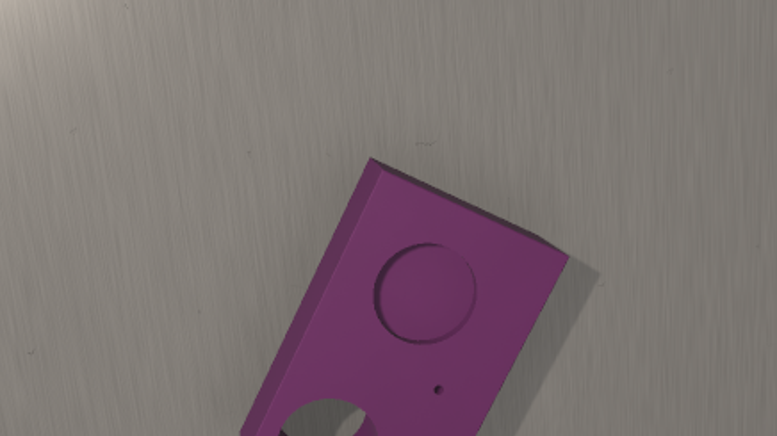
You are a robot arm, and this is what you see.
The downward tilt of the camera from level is 77°.
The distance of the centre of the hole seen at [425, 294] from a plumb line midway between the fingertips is 2.3 in.
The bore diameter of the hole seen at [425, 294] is 1.8 in.
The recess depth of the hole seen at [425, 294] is 0.2 in.
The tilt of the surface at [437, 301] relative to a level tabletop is 0°.
